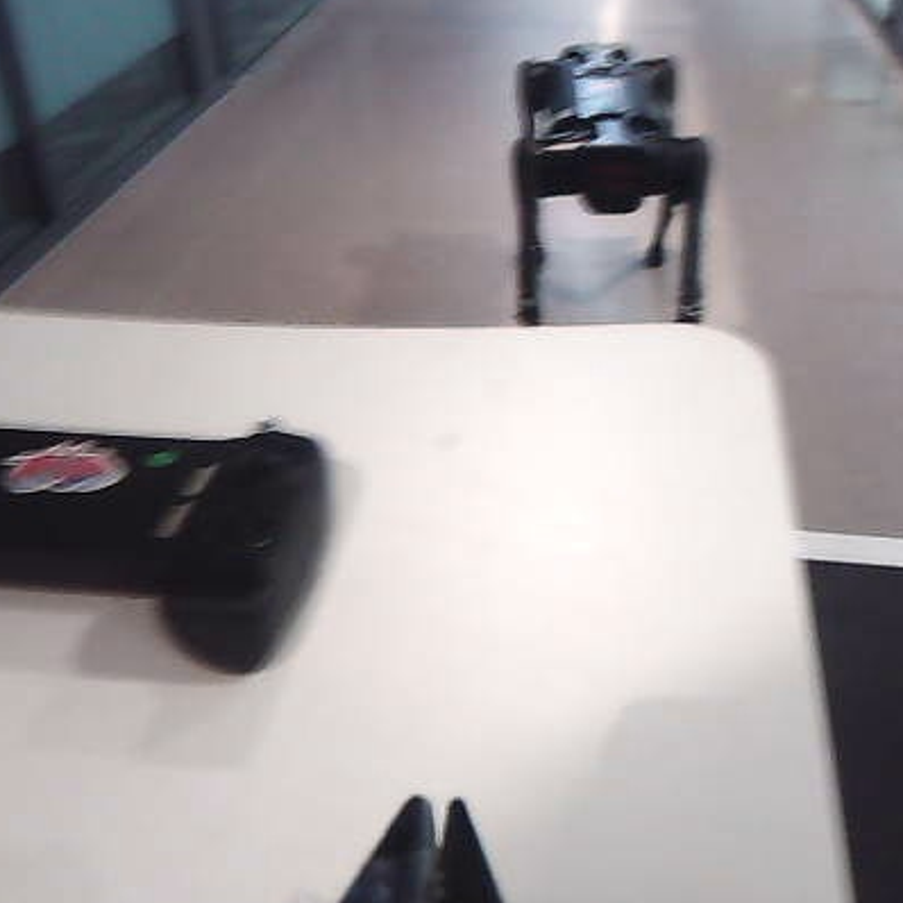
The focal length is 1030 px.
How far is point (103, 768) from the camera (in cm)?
34.0
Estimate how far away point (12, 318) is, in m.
0.594
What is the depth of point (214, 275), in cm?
218.6
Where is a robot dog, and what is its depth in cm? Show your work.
Location: (606, 153)
Edges: (513, 184), (706, 184)
Size in the image = 706 − 513 = 193 px
Physical size ≈ 29.6 cm
Depth = focal length × physical size / size in the image = 1030 × 29.6 / 193 = 158.0 cm
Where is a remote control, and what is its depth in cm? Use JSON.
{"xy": [89, 509], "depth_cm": 40.6}
